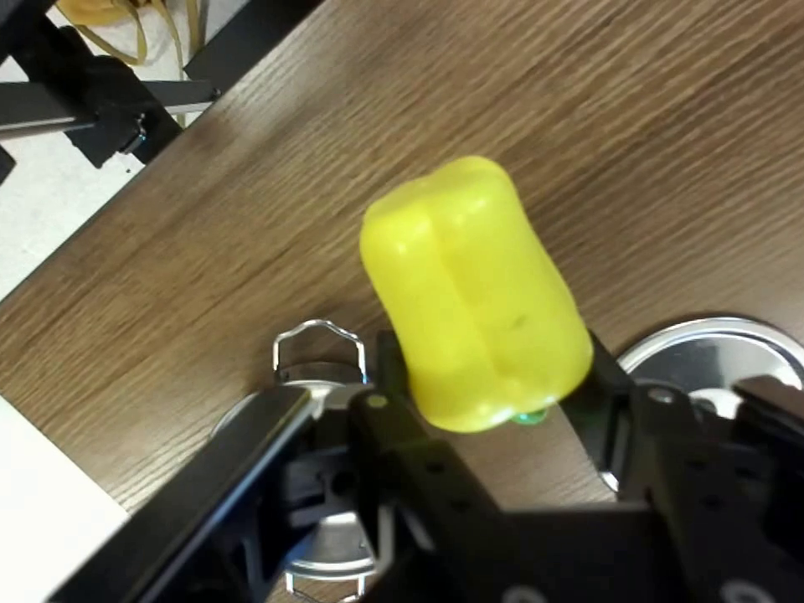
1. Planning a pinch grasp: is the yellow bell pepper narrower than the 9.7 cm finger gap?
Yes.
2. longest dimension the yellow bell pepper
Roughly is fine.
About 7 cm.
